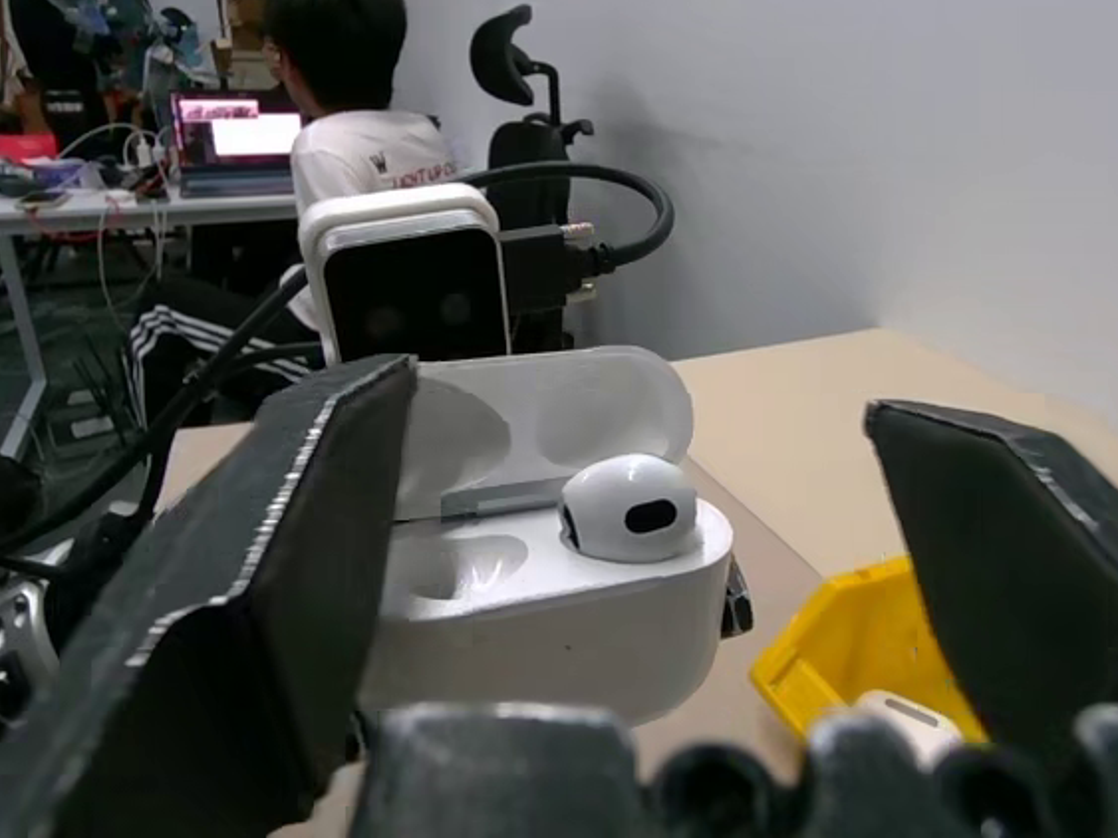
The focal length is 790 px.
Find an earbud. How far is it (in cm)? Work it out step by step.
Location: (628, 511)
Opposite edges: (560, 508), (696, 508)
Apparent span = 696 − 560 = 136 px
Actual span ≈ 2.0 cm
Depth = focal length × actual span ÷ apparent span = 790 × 2.0 ÷ 136 = 11.6 cm
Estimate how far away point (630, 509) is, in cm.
11.1
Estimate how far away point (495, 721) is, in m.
0.051
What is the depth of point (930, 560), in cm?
8.7
